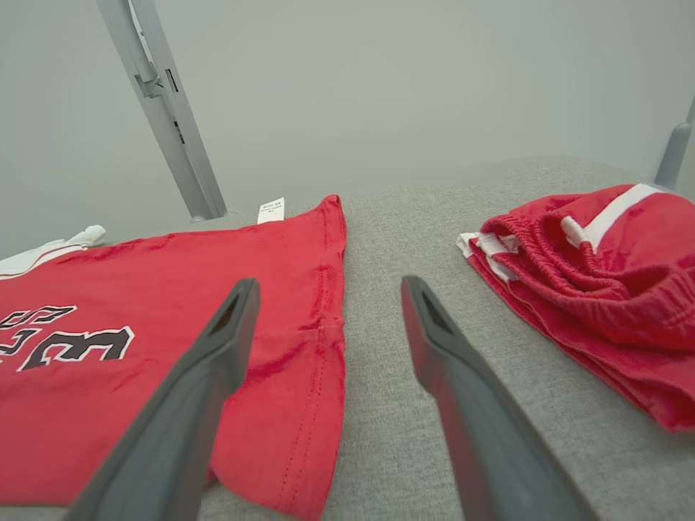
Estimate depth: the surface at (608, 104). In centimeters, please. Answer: 69.3 centimeters
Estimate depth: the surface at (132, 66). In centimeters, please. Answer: 53.7 centimeters
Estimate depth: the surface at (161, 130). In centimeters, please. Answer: 59.6 centimeters
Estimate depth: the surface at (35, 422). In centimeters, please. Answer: 17.7 centimeters
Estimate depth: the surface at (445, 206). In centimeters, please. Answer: 33.4 centimeters
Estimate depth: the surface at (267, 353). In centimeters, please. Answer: 18.4 centimeters
